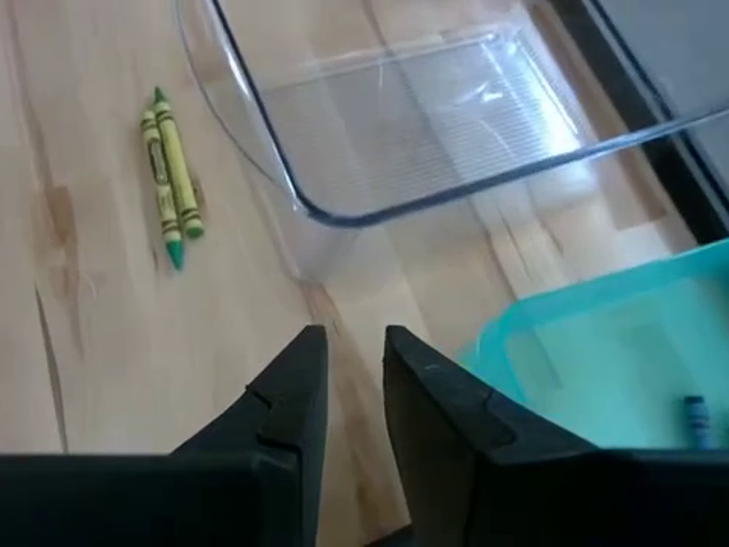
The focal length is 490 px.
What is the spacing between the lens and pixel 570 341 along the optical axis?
269mm

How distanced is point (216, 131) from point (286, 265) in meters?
0.087

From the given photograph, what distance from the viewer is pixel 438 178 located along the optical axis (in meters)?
0.287

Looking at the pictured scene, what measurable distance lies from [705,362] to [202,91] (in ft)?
1.028

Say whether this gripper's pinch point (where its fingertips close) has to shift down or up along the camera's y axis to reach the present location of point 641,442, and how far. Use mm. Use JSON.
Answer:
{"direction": "down", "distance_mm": 67}

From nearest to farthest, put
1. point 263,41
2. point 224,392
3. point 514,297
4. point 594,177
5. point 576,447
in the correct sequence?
1. point 576,447
2. point 224,392
3. point 514,297
4. point 263,41
5. point 594,177

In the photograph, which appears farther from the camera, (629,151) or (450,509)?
(629,151)

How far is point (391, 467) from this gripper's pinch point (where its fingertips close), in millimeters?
137

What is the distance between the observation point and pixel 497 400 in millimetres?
75

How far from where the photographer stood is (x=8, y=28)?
0.845 ft

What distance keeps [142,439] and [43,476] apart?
0.198 meters

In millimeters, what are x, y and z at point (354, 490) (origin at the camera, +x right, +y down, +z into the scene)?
(-5, 96, 220)

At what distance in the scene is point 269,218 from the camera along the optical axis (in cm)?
25.5

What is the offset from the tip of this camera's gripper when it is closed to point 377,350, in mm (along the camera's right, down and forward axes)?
(6, 20, 135)

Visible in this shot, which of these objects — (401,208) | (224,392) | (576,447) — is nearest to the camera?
(576,447)

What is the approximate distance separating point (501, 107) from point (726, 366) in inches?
7.56

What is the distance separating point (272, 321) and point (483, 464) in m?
0.185

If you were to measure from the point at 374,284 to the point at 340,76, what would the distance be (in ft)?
0.436

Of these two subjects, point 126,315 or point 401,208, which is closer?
point 401,208

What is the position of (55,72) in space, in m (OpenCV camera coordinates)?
(-0.171, -0.112, 0.255)

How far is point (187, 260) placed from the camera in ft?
0.778

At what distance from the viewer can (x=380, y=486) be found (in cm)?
22.3

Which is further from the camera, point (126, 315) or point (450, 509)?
point (126, 315)

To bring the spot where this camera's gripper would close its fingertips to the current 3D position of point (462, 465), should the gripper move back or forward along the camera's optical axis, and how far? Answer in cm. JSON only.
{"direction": "back", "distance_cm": 4.2}

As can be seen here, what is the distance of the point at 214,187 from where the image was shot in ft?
0.832

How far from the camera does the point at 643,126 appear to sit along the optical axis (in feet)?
1.069

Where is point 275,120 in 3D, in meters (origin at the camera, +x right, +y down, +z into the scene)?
(-0.051, -0.087, 0.277)
